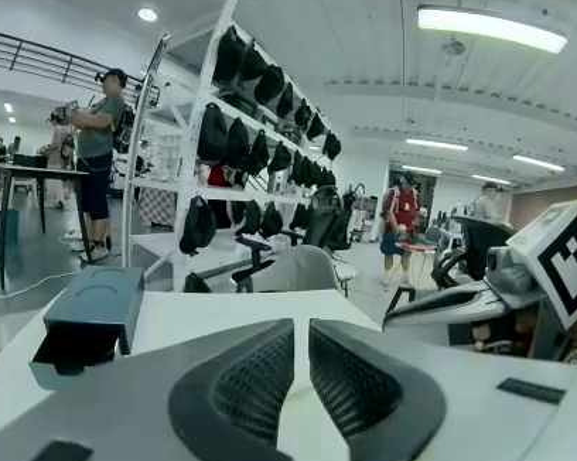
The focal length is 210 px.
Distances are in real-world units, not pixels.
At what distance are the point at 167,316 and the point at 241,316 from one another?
0.557ft

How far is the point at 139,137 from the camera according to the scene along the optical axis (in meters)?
1.051

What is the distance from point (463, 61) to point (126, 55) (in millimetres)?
7263

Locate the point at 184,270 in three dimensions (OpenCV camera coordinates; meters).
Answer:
(-0.474, 0.188, 0.932)

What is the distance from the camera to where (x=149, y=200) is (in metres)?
2.593

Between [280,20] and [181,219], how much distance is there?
2.293m

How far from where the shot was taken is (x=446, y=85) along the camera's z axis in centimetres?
205.9

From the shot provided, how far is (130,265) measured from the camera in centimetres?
116.2

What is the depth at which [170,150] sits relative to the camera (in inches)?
184.35

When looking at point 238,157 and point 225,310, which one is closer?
point 225,310

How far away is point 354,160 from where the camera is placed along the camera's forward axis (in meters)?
4.407

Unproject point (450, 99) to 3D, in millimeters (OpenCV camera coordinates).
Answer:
(2178, -1747, 2125)

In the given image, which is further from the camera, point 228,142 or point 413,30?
point 413,30

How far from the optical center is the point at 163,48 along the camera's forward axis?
3.138 ft

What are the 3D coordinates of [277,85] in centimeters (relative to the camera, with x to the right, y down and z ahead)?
(-7.1, -82.7, 106.9)

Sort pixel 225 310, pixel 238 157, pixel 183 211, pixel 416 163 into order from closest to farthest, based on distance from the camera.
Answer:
1. pixel 225 310
2. pixel 183 211
3. pixel 238 157
4. pixel 416 163

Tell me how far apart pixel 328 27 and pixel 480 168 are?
4642mm

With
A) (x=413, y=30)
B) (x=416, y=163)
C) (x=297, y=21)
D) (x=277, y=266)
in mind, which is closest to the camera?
(x=277, y=266)

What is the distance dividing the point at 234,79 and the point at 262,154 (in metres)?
0.433

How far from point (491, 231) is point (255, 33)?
9.303 ft

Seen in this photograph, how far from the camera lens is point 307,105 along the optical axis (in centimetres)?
154.4

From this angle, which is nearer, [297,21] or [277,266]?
[277,266]

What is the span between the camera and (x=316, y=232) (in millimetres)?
1239
